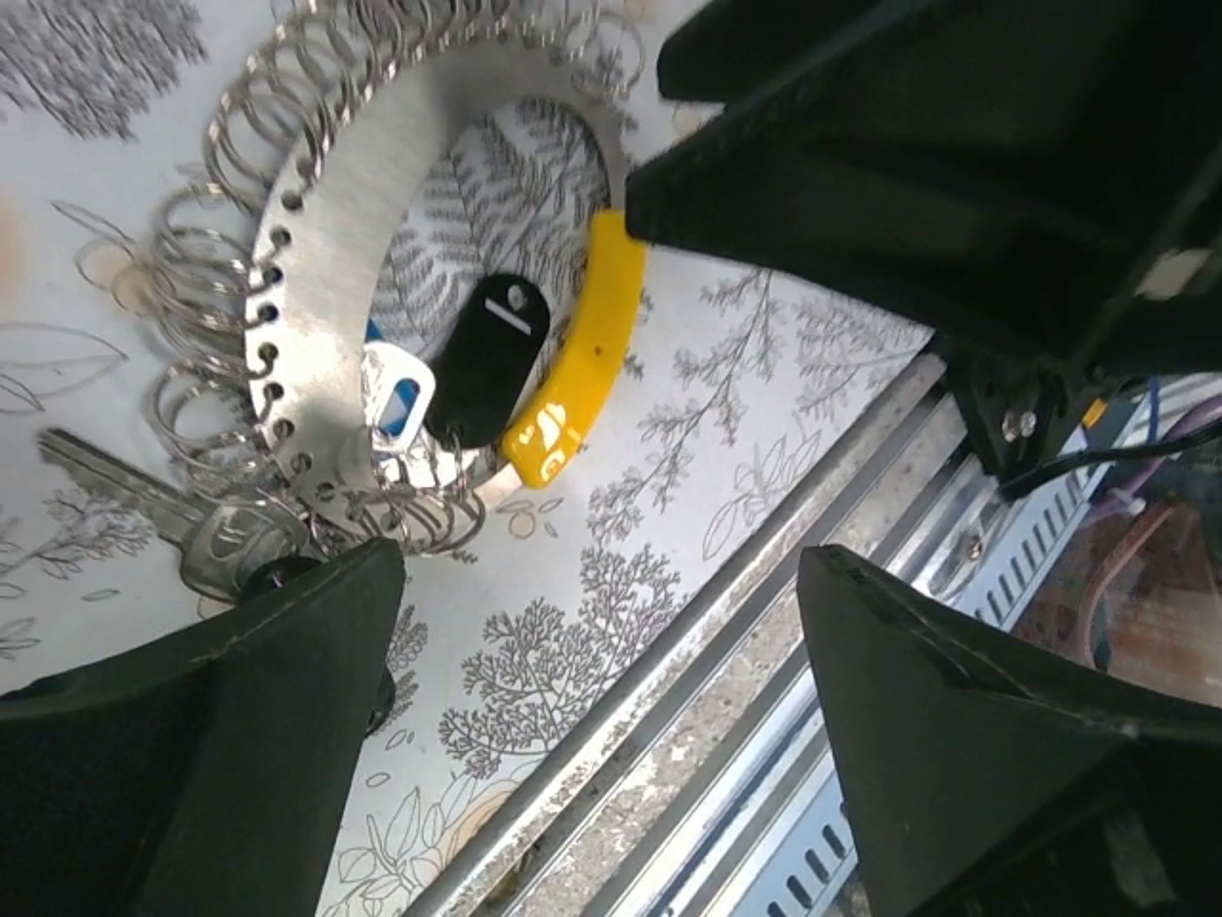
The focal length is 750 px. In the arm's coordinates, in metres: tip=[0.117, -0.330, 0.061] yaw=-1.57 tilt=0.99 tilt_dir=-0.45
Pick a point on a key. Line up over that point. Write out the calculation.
Key: at (222, 539)
Spot straight below the gripper: (487, 536)
Gap right in the image ≈ -0.062 m
Gap up in the image ≈ 0.003 m
Image right, in the arm's axes = (cos(yaw), sin(yaw)) = (cos(-1.57), sin(-1.57)) = (0.001, -1.000)
Image up, in the arm's axes = (-sin(yaw), cos(yaw)) = (1.000, 0.001)
Move = gap right × image right + gap up × image up = -0.062 × (0.001, -1.000) + 0.003 × (1.000, 0.001) = (0.003, 0.062) m
Target = tip + move = (0.117, -0.330) + (0.003, 0.062) = (0.120, -0.268) m
Distance to move = √(0.003² + 0.062²) = 0.062 m
Lined up before moving (within 0.02 m)? 0.062 ≥ 0.02, so no
